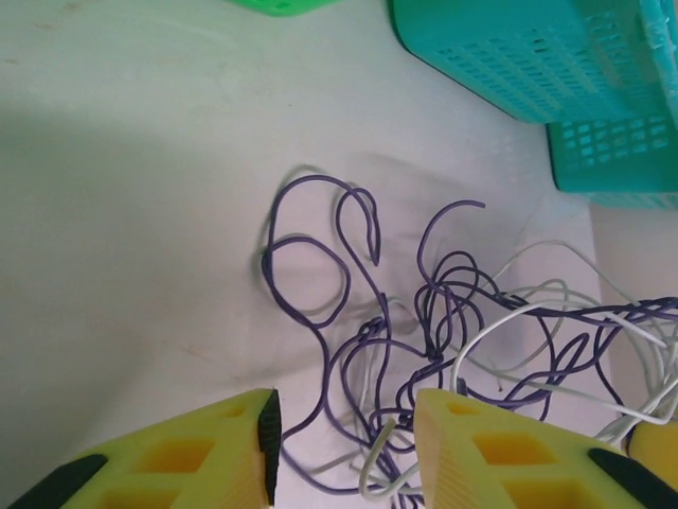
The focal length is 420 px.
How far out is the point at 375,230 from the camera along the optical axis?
0.594ft

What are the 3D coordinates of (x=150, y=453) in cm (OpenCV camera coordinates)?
(-3.0, 3.2, 6.5)

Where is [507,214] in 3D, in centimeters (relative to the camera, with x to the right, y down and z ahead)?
(12.2, -2.8, 30.0)

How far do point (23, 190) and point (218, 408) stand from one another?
0.063 m

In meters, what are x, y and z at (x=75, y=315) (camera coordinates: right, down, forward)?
(-0.060, 0.014, 0.094)

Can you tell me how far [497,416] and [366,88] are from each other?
0.154 meters

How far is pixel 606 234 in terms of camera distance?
554 mm

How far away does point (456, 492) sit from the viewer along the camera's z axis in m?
0.061

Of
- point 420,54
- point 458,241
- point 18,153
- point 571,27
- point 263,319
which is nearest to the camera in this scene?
point 18,153

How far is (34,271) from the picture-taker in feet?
0.292

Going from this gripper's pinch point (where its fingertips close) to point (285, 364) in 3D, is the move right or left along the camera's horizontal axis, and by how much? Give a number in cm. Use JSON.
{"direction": "left", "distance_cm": 1.9}

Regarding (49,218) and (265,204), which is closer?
(49,218)

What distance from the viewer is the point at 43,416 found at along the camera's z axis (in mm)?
88

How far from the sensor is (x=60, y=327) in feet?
0.301

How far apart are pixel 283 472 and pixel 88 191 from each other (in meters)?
0.100

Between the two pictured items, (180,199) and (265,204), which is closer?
(180,199)

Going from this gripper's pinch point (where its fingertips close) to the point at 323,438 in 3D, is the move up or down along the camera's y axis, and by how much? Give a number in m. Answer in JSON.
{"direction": "down", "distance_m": 0.030}

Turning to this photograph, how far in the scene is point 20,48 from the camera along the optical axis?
0.092 m

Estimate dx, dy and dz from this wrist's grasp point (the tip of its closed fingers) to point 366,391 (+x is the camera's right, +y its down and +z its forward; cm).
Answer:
(0.9, 2.0, 7.1)

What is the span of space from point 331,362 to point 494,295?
0.498ft

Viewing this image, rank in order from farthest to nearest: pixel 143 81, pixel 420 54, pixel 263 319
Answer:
pixel 420 54, pixel 263 319, pixel 143 81

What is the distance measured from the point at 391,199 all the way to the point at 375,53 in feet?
0.230

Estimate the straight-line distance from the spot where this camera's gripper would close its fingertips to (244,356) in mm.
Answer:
44

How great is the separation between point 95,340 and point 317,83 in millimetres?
120

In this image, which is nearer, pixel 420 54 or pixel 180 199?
pixel 180 199

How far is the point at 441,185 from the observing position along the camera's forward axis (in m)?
0.231

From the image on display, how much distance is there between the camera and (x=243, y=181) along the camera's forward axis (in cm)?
13.2
